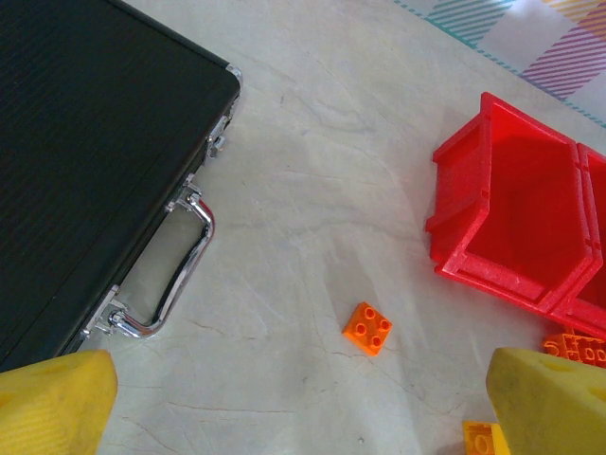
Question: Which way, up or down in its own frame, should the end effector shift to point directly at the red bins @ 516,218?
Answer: down

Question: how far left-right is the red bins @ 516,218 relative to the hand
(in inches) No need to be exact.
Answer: 9 in to the right

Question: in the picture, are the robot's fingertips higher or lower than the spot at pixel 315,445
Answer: higher

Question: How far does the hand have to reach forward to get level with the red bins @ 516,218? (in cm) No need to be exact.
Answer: around 30 cm

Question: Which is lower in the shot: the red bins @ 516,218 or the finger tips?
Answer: the finger tips

